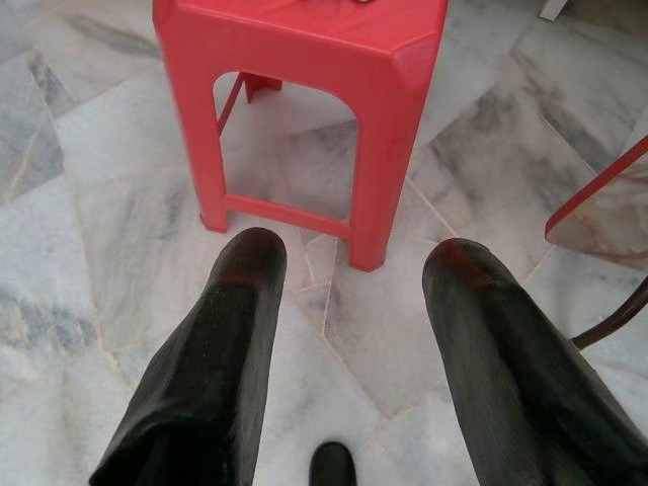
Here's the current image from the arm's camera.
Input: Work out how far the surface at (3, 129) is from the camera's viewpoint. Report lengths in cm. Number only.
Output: 81.7
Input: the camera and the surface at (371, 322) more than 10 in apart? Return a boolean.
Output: True
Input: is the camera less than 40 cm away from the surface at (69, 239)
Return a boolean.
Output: False
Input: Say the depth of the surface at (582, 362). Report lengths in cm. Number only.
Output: 6.5
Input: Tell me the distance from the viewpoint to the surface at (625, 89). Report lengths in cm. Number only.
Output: 91.4
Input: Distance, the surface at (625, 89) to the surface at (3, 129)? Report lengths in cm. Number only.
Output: 130.5
